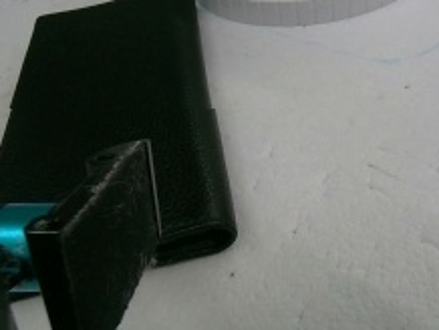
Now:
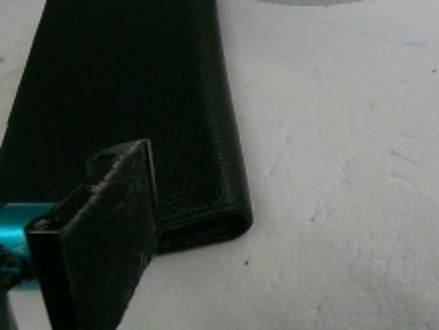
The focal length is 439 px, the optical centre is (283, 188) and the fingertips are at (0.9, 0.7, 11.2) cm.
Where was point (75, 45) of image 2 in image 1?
[63, 69]
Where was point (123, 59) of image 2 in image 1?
[110, 82]
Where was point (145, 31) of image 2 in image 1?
[131, 54]
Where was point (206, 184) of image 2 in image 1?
[192, 200]
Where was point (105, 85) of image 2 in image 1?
[93, 107]
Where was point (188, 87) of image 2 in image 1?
[173, 108]
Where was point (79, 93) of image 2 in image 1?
[68, 115]
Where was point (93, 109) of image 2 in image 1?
[82, 130]
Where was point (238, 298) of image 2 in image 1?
[224, 309]
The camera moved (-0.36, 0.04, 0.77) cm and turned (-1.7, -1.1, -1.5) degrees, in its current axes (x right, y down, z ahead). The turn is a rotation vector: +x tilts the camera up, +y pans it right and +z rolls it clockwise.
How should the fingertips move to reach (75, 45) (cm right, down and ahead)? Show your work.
Match in image 1: (63, 69)
Lens distortion: small
With the camera's turn undone = (63, 69) rotated by (1.7, 1.1, 1.5) degrees = (75, 50)
Parallax in y = 50 - 45 = 5 px, too small to triangulate
Depth by eye: about 21.0 cm
Right of the camera = (x - centre x) * depth / focal length = (75 - 283) * 21.0 / 439 = -9.9 cm
Down from the camera = (y - centre y) * depth / focal length = (45 - 188) * 21.0 / 439 = -6.8 cm
Offset = (right, down, depth) - fingertips = (-9.9, -6.8, 21.0) - (0.9, 0.7, 11.2) = (-10.8, -7.5, 9.8) cm
Would the fingertips close on that exact spot? no
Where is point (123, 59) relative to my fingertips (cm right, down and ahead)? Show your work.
Match in image 1: (110, 82)
Lens distortion: small
With the camera's turn undone = (110, 82) rotated by (1.7, 1.1, 1.5) degrees = (121, 65)
Parallax in y = 65 - 59 = 6 px, too small to triangulate
Depth by eye: about 19.6 cm
Right of the camera = (x - centre x) * depth / focal length = (123 - 283) * 19.6 / 439 = -7.1 cm
Down from the camera = (y - centre y) * depth / focal length = (59 - 188) * 19.6 / 439 = -5.8 cm
Offset = (right, down, depth) - fingertips = (-7.1, -5.8, 19.6) - (0.9, 0.7, 11.2) = (-8.0, -6.5, 8.4) cm
Would the fingertips close on that exact spot? no
